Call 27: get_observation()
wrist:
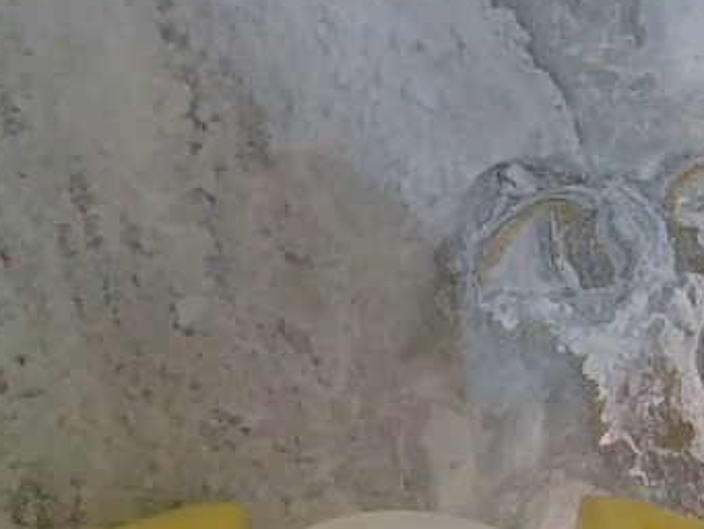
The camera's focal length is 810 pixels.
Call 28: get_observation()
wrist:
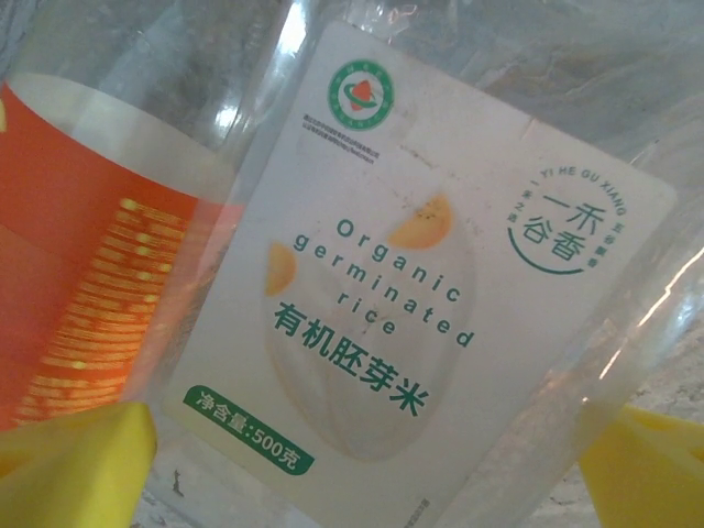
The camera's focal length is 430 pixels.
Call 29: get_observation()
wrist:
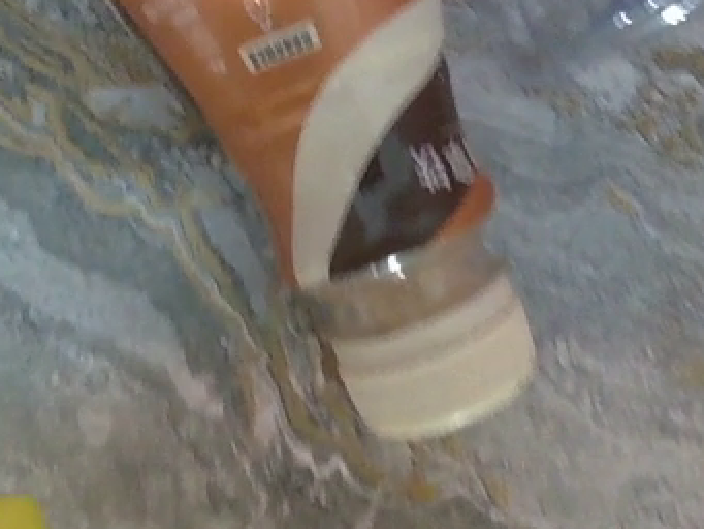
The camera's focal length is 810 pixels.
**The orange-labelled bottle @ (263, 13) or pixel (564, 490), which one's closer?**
orange-labelled bottle @ (263, 13)

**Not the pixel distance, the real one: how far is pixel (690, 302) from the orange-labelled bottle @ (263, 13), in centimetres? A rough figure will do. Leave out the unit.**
11

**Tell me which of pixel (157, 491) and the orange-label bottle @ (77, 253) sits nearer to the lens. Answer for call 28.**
orange-label bottle @ (77, 253)

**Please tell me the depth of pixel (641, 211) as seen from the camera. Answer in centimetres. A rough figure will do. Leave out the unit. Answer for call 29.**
16

